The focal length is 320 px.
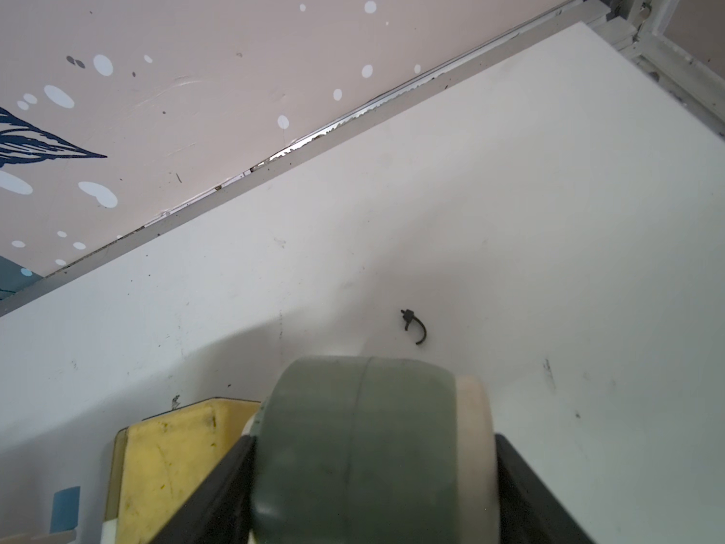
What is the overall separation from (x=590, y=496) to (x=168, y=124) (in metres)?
0.331

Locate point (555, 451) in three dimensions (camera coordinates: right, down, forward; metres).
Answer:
(0.085, 0.074, 0.142)

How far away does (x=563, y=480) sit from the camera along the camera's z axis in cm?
13.7

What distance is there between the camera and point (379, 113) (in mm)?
258

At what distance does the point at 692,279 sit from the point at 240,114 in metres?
0.301

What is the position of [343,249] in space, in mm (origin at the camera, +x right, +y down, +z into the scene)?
(-12, -14, 213)

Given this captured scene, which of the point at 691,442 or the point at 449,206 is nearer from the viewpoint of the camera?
the point at 691,442

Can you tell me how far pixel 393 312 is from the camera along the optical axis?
18.7 centimetres

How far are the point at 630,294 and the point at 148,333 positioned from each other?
295 millimetres

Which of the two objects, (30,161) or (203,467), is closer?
(203,467)

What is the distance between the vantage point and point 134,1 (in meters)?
0.192

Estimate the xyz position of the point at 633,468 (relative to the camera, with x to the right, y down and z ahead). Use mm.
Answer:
(112, 76, 132)

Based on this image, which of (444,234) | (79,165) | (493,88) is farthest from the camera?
(79,165)

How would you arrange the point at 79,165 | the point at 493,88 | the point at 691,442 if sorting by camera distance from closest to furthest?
the point at 691,442, the point at 493,88, the point at 79,165

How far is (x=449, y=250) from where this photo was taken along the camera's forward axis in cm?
19.1

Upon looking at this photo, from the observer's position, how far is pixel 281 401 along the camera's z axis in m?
0.080

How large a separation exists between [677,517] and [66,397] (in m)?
0.347

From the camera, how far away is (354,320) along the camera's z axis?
193mm

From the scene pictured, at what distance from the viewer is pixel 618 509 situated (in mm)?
129

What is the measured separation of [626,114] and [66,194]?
41.1cm

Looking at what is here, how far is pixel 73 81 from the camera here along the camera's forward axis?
214 mm

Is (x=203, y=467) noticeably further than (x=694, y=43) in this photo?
No
